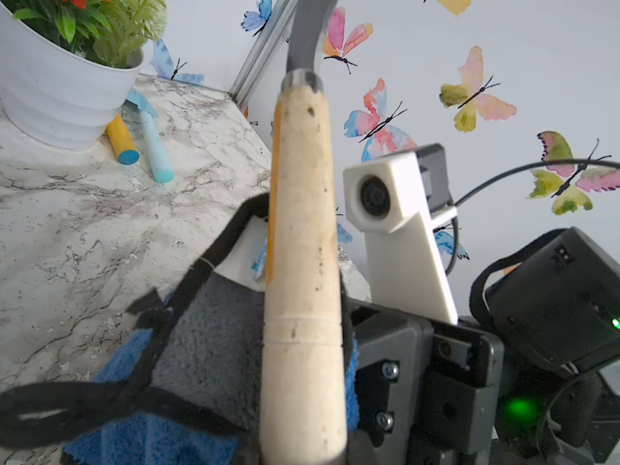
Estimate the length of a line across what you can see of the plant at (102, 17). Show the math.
Actual size ≈ 13.1 cm
Endpoints: (14, 17), (165, 17)
Size in the image = 165 - 14 = 151 px
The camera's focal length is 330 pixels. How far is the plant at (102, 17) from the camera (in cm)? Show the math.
Depth = focal length * actual size / size in the image = 330 * 13.1 / 151 = 28.6 cm
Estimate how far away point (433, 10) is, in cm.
53.1
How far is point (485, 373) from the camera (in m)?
0.123
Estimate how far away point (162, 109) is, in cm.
52.8
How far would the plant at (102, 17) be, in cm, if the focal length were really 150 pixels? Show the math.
Depth = focal length * actual size / size in the image = 150 * 13.1 / 151 = 13.0 cm
